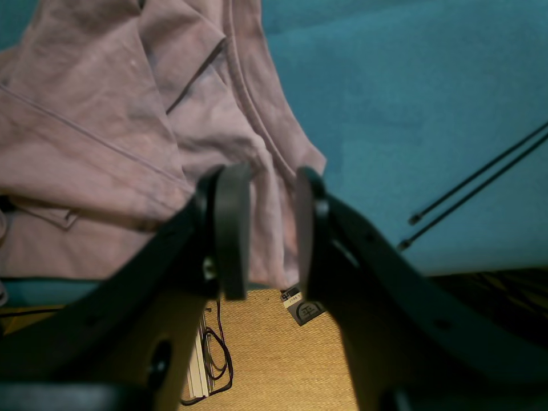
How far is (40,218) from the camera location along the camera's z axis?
0.22 m

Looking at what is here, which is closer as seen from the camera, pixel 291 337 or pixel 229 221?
pixel 229 221

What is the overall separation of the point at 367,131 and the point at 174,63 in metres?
0.14

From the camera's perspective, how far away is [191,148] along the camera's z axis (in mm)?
210

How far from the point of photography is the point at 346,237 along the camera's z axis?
0.08m

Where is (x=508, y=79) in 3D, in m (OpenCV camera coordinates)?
(0.145, -0.078, 0.193)

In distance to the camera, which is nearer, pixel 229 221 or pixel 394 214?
pixel 229 221

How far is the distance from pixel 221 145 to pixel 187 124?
28mm

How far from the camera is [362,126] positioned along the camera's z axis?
0.20 meters

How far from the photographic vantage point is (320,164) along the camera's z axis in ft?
0.66

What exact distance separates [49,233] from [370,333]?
239 millimetres

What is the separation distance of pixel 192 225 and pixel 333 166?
138mm

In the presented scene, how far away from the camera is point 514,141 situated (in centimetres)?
19.3

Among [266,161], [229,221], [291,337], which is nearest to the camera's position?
[229,221]

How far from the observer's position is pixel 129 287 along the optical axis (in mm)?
63

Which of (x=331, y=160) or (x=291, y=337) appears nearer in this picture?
(x=331, y=160)

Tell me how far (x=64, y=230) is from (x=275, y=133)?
6.54 inches

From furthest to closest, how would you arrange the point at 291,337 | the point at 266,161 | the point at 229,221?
the point at 291,337 > the point at 266,161 > the point at 229,221

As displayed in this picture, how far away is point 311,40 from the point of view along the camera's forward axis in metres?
0.20

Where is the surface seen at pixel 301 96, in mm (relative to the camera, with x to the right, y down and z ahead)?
(18, -72, 205)

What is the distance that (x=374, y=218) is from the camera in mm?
200

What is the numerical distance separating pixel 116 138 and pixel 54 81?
2.32 inches

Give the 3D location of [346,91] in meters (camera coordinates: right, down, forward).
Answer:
(0.047, -0.074, 0.203)
